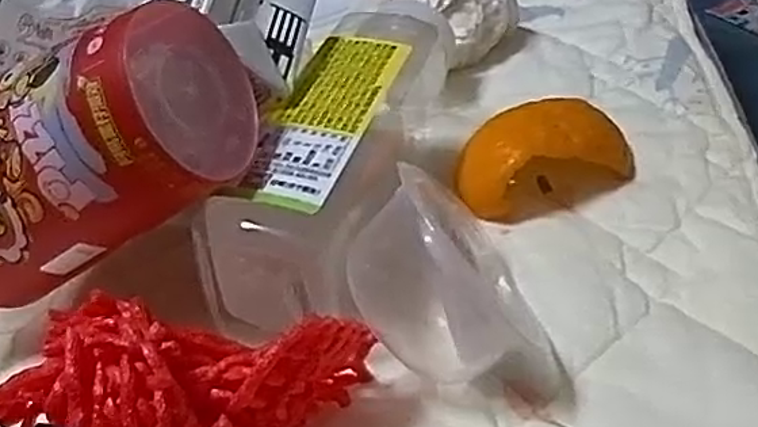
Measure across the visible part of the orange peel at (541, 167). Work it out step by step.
Physical size ≈ 4.2 cm
Edge pixels: (525, 102), (553, 212)
Size in pixels = √((553 - 525)² + (212 - 102)²) = 114 px
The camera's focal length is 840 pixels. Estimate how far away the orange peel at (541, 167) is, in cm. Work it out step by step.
Depth = focal length × physical size / size in pixels = 840 × 4.2 / 114 = 30.9 cm
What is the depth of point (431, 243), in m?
0.22
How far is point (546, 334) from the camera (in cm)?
25.9
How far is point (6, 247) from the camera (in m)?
0.23
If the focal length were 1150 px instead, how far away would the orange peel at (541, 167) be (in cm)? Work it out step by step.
Depth = focal length × physical size / size in pixels = 1150 × 4.2 / 114 = 42.4 cm
